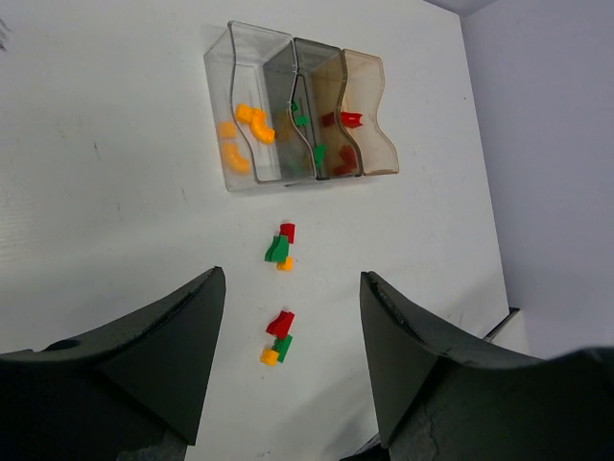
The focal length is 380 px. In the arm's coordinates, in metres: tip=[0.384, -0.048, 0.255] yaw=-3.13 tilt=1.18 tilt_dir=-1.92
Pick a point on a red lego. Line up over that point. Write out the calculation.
Red lego: at (280, 326)
Going straight down, the gripper lands at: (123, 284)
Offset right in the picture: about 0.171 m
Offset up in the picture: about -0.043 m
Picture right, in the arm's axes = (cos(yaw), sin(yaw)) = (cos(-3.13), sin(-3.13)) = (-1.000, -0.012)
Picture up, in the arm's axes = (-sin(yaw), cos(yaw)) = (0.012, -1.000)
Move = offset right * picture right + offset up * picture up = 0.171 * (-1.000, -0.012) + (-0.043) * (0.012, -1.000) = (-0.172, 0.041) m
Target = tip + move = (0.384, -0.048) + (-0.172, 0.041) = (0.212, -0.007) m
Length of the move = sqrt((-0.172)^2 + 0.041^2) = 0.177 m
Already lined up (within 0.02 m)? 0.177 >= 0.02, so no
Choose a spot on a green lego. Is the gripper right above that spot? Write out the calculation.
Green lego: at (282, 345)
Going straight down, the gripper lands at: (123, 284)
Offset right in the picture: about 0.173 m
Offset up in the picture: about -0.065 m
Picture right, in the arm's axes = (cos(yaw), sin(yaw)) = (cos(-3.13), sin(-3.13)) = (-1.000, -0.012)
Picture up, in the arm's axes = (-sin(yaw), cos(yaw)) = (0.012, -1.000)
Move = offset right * picture right + offset up * picture up = 0.173 * (-1.000, -0.012) + (-0.065) * (0.012, -1.000) = (-0.174, 0.063) m
Target = tip + move = (0.384, -0.048) + (-0.174, 0.063) = (0.210, 0.015) m
Length of the move = sqrt((-0.174)^2 + 0.063^2) = 0.185 m
Lined up (within 0.02 m)? 0.185 >= 0.02, so no
